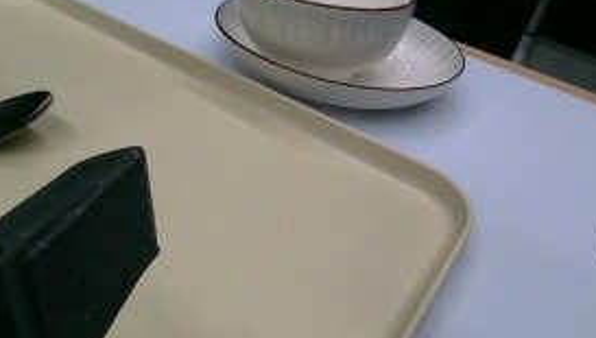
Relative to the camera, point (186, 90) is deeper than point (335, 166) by 1.7 inches.
